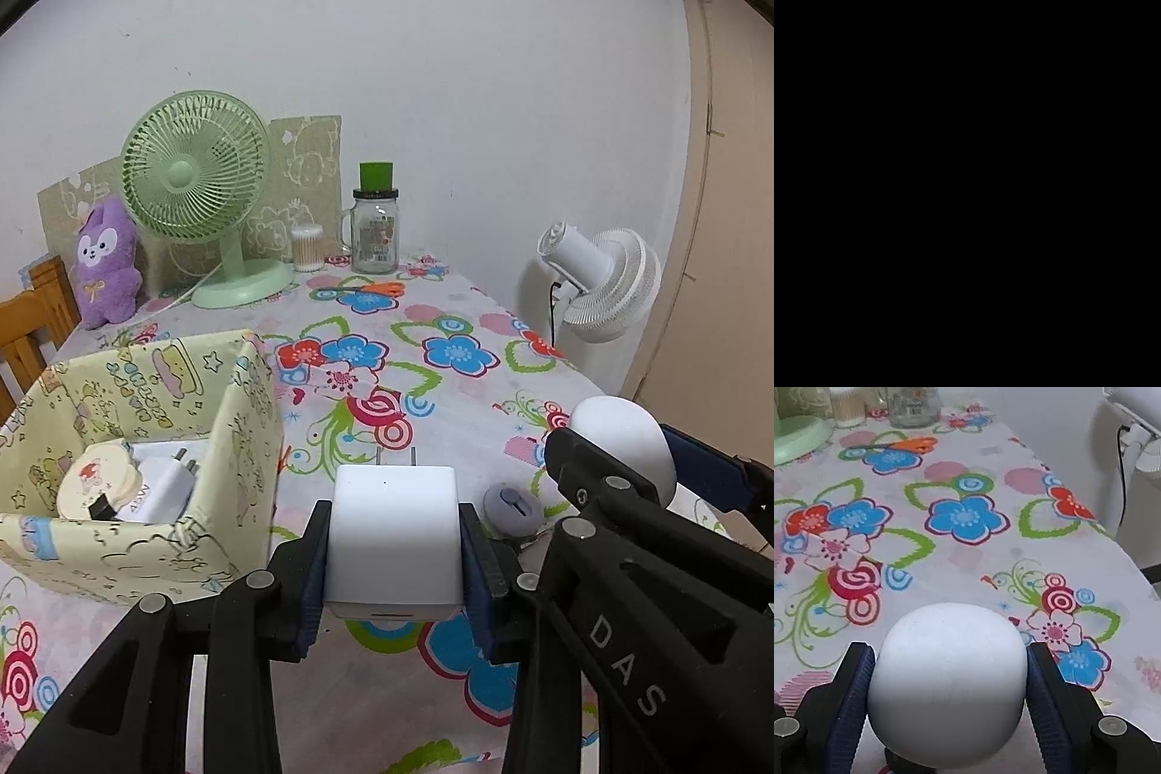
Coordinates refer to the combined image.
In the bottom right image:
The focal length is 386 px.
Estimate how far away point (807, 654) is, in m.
0.259
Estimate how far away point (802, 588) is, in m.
0.311
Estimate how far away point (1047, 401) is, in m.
0.740
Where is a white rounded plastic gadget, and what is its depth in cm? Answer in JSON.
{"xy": [946, 684], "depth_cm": 10.3}
